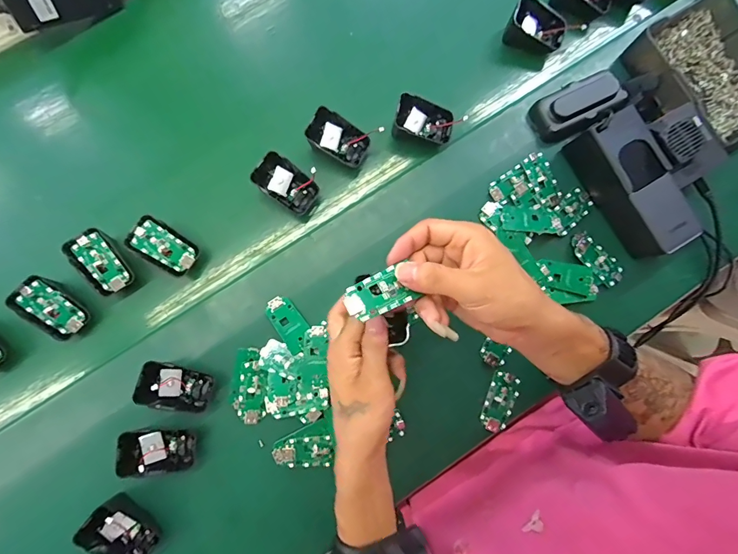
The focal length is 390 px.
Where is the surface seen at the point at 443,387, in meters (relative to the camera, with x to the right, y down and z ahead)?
(0.083, 0.124, 0.436)

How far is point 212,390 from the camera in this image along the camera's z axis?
1.354 feet

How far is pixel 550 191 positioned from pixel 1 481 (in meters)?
0.68

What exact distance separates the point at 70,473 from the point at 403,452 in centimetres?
36.9

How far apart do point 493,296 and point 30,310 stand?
1.514ft

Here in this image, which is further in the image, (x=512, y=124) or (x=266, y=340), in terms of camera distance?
(x=512, y=124)

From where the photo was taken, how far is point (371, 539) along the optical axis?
0.32 metres

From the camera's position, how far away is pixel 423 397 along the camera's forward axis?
434 millimetres

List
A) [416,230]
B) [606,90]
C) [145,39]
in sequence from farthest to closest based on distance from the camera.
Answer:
1. [145,39]
2. [606,90]
3. [416,230]

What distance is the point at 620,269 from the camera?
0.45 metres

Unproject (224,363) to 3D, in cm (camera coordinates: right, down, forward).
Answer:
(-15.4, 9.1, 41.4)

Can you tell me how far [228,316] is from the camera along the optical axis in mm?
427

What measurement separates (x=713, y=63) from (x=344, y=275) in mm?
519

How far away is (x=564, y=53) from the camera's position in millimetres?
488

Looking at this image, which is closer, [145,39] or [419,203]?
[419,203]

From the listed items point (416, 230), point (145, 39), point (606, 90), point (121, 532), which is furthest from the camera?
point (145, 39)

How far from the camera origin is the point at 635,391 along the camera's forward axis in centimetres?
33.8

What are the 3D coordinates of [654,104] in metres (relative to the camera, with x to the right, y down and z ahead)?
(0.331, -0.200, 0.453)

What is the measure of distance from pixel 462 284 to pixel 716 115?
437 mm

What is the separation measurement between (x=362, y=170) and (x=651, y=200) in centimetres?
31.3

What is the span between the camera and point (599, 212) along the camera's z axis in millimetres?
459

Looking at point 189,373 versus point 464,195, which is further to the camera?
point 464,195

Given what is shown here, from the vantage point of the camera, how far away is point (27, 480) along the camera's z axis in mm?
425
